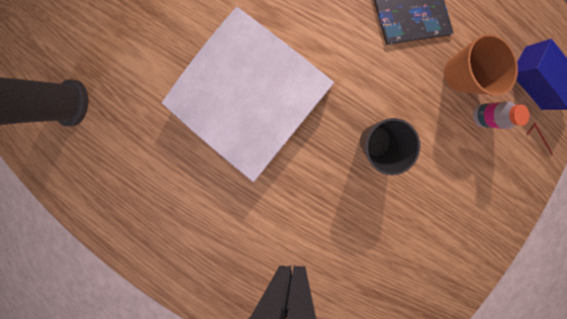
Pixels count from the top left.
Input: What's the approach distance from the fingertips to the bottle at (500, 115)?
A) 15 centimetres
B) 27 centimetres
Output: B)
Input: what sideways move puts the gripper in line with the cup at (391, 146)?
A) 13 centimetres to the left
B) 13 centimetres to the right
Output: B)
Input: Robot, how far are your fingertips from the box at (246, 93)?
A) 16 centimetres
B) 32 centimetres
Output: B)
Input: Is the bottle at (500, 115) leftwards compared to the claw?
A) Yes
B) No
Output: B)
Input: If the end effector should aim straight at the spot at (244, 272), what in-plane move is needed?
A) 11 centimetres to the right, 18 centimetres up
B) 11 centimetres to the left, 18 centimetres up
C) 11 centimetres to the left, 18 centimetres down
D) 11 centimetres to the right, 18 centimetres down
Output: C)
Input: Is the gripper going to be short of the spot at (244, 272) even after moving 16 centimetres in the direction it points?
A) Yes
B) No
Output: A)
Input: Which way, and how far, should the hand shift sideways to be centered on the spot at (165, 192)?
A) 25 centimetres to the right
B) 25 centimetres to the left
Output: B)
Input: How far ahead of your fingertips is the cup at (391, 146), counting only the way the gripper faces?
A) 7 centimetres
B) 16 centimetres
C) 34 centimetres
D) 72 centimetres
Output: C)
